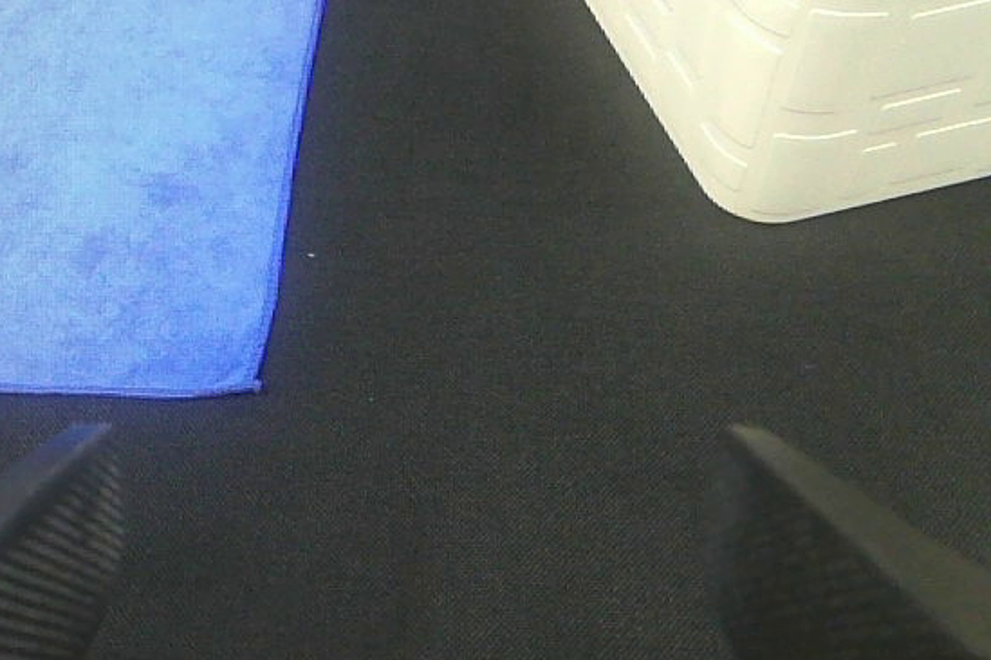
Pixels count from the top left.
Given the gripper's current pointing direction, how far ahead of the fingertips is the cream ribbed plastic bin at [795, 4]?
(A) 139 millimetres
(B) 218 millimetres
(B) 218 millimetres

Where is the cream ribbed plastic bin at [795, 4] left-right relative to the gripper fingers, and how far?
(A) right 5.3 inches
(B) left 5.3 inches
(A) right 5.3 inches

